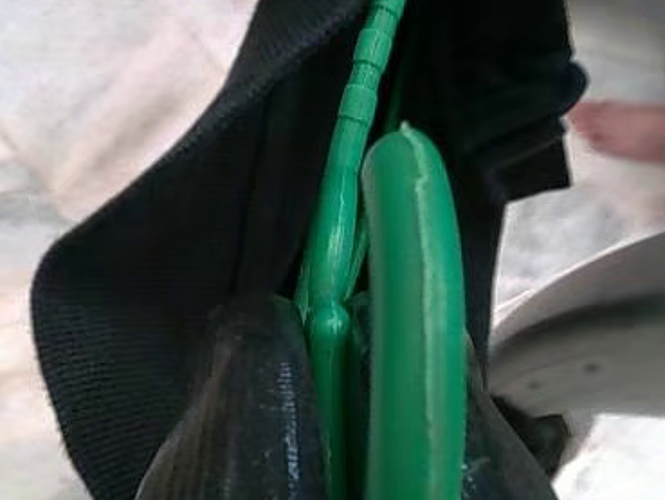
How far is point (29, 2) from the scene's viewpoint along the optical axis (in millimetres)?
1038

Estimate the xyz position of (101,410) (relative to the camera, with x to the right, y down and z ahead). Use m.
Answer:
(-0.032, 0.022, 0.097)

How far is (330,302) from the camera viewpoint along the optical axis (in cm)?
8.0

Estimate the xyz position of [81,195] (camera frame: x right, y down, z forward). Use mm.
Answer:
(-320, -69, 906)

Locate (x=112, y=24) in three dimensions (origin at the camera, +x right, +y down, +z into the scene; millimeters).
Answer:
(-324, -332, 1054)

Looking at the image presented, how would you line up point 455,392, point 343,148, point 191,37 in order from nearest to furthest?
point 455,392 < point 343,148 < point 191,37

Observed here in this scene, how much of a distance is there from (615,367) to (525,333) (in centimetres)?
5.3

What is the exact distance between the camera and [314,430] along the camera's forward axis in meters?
0.064

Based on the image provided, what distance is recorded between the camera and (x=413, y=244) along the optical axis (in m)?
0.061

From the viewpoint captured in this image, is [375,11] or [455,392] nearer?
[455,392]

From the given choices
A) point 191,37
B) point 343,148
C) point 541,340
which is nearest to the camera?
point 343,148

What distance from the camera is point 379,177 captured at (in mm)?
66

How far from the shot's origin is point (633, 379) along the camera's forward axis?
340mm

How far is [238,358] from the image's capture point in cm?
6.8

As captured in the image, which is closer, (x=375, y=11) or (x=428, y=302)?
(x=428, y=302)

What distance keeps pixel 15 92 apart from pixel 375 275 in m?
1.016

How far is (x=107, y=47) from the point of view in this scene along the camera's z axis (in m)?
1.031

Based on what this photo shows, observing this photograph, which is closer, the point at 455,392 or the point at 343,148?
the point at 455,392

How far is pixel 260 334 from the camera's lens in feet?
0.229

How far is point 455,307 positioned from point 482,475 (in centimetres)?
1.5

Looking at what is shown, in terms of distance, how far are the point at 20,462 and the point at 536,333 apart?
59.0cm

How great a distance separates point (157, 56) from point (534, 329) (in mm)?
819
